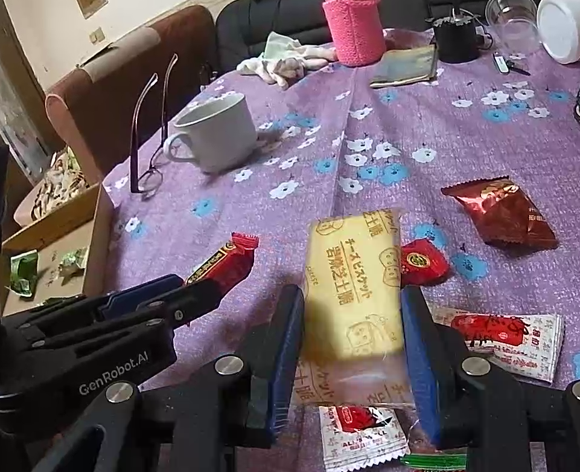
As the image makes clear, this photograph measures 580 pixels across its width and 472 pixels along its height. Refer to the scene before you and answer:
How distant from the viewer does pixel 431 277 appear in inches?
7.95

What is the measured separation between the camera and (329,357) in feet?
0.357

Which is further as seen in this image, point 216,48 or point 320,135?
point 216,48

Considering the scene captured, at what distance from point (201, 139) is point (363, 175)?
7.00 inches

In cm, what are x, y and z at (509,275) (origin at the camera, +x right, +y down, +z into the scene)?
(12.6, 2.6, 18.8)

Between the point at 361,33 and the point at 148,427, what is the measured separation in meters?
0.542

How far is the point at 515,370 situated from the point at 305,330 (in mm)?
101

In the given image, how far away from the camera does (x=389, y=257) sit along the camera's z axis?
12.9 cm

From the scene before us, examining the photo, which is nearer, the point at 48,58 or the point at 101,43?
the point at 101,43

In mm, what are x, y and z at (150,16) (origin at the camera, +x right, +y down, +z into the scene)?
(-927, -1315, 1906)

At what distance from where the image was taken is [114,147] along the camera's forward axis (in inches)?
54.93

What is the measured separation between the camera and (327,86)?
0.486 meters

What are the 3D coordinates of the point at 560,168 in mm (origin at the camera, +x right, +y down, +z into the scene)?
(201, -47, 219)

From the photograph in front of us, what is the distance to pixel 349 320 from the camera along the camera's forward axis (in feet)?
0.378

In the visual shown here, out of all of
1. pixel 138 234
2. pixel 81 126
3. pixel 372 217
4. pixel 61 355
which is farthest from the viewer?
pixel 81 126

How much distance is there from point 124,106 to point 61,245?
1.177 meters

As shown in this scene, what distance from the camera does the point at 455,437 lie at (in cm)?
6.2

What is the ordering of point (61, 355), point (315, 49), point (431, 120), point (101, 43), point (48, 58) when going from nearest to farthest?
point (61, 355) < point (431, 120) < point (315, 49) < point (101, 43) < point (48, 58)

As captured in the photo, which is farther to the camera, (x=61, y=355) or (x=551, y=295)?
(x=551, y=295)

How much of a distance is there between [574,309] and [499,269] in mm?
55

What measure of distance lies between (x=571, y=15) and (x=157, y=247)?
50.1cm

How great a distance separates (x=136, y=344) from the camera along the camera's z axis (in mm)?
129

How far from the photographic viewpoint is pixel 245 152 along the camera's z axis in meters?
0.399
